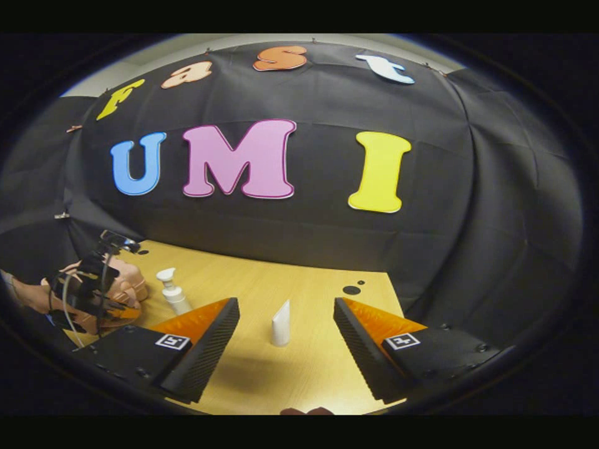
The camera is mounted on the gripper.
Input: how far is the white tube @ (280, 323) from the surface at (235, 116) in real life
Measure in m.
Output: Roughly 0.617 m.
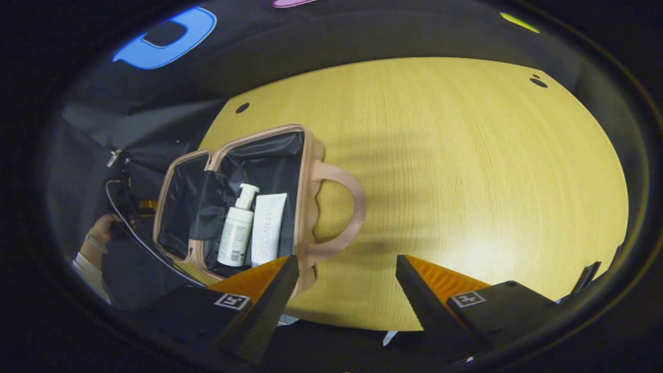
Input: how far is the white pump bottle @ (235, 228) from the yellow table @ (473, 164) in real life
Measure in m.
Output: Roughly 0.407 m.
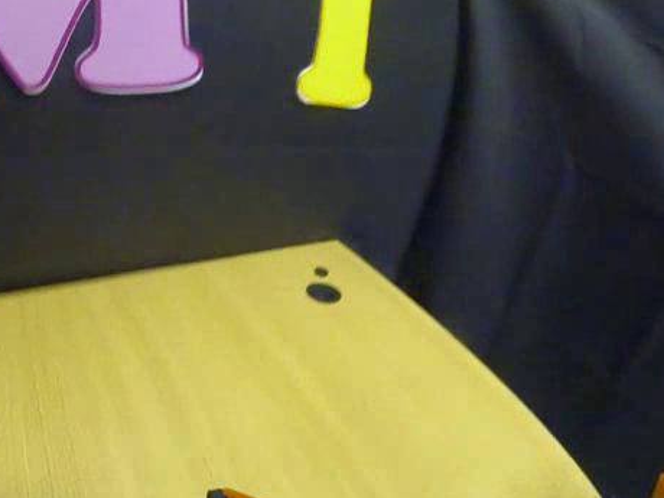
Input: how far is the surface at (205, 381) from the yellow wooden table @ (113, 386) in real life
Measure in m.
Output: Roughly 0.108 m.
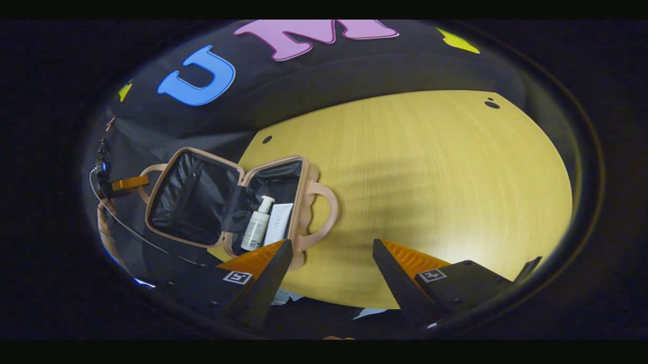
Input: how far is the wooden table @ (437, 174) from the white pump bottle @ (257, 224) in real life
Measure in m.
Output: Roughly 0.418 m.
